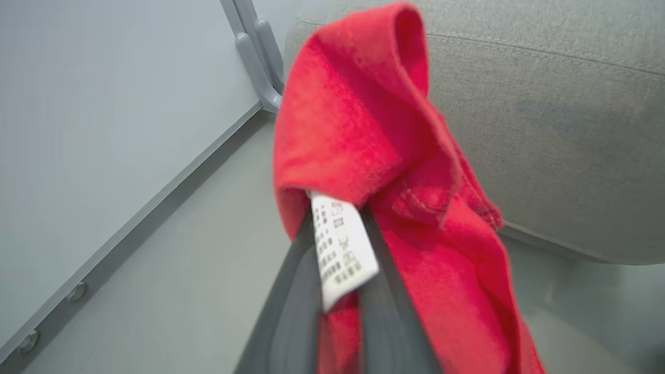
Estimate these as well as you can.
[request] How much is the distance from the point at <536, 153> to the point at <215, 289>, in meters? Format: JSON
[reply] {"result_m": 0.533}
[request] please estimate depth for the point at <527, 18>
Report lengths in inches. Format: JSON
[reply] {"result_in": 9.2}
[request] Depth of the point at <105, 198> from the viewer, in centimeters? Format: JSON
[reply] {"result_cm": 46.6}
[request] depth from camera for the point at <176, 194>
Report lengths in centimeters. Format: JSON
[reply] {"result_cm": 62.6}
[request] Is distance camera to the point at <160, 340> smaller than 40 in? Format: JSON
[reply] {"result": true}
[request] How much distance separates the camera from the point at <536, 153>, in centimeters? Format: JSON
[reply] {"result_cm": 26.0}
